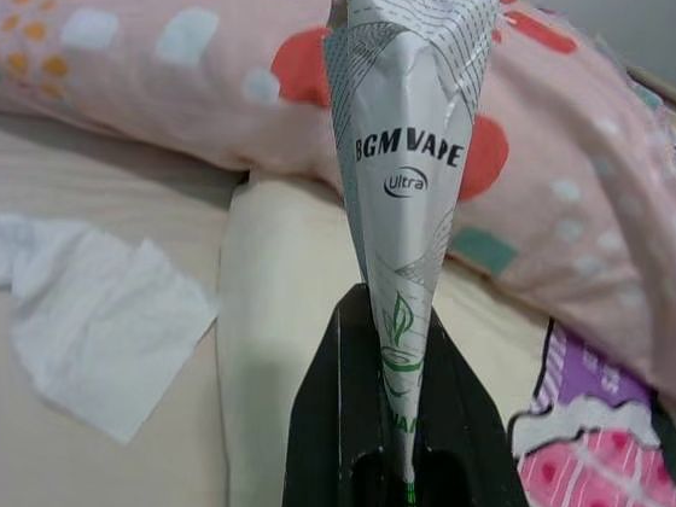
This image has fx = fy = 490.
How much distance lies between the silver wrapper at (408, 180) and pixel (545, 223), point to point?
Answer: ~23.1 centimeters
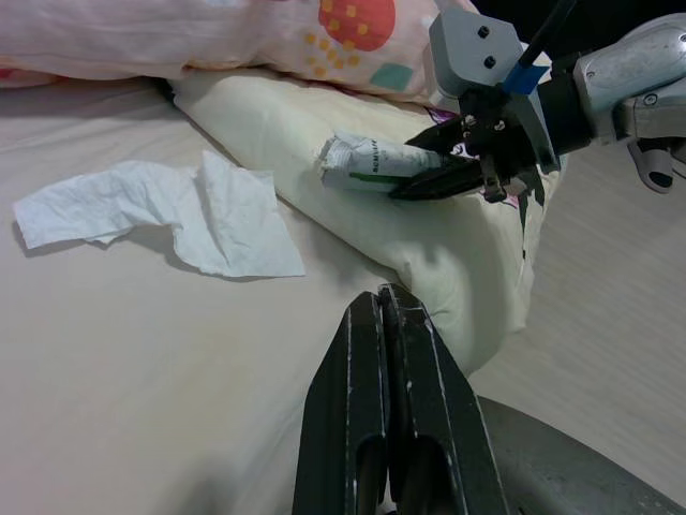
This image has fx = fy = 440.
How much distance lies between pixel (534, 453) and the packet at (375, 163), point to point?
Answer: ~25.4 centimeters
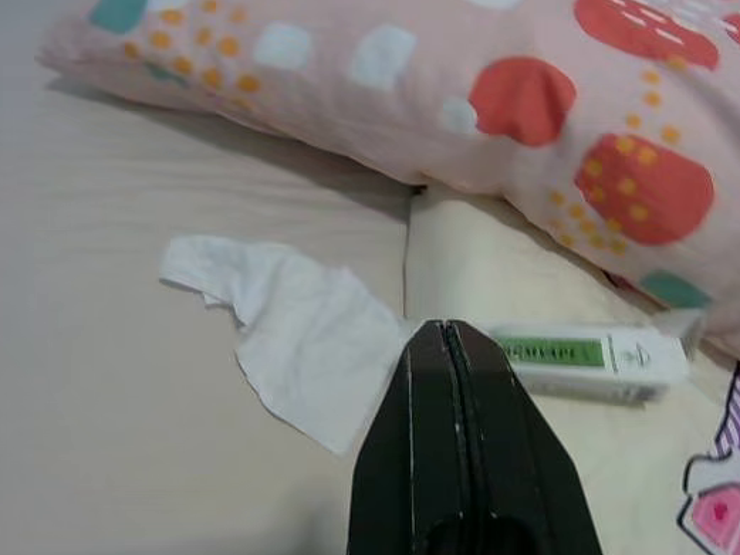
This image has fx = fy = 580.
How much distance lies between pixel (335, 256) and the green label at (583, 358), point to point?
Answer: ~18.2 centimeters
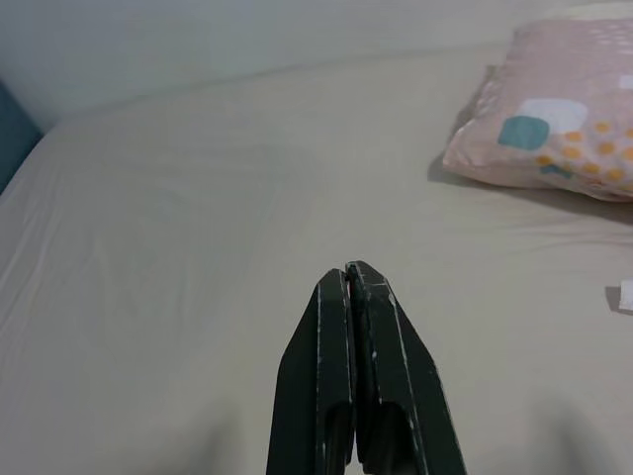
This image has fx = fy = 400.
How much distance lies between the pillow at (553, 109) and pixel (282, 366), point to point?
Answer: ~49.6 centimeters
